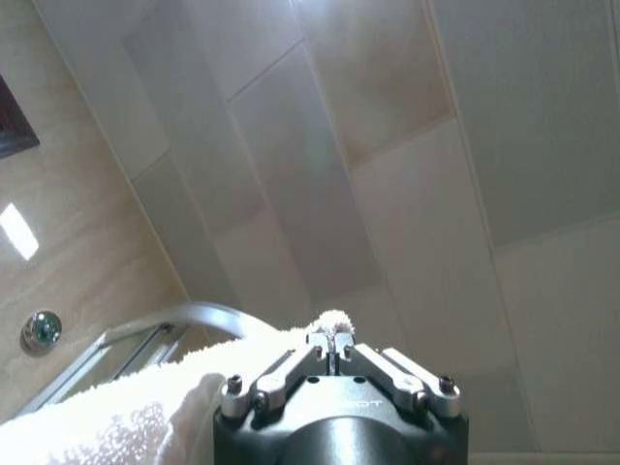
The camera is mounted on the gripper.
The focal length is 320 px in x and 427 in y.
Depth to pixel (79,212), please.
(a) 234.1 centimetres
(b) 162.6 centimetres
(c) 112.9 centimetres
(c) 112.9 centimetres
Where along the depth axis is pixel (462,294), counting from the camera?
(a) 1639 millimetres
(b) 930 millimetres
(b) 930 millimetres
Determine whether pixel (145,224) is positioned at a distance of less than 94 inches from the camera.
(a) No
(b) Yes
(b) Yes
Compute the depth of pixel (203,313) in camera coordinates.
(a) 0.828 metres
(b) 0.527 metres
(a) 0.828 metres
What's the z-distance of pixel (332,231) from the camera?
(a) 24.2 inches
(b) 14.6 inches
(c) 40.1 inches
(c) 40.1 inches
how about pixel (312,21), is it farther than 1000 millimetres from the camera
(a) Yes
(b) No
(b) No
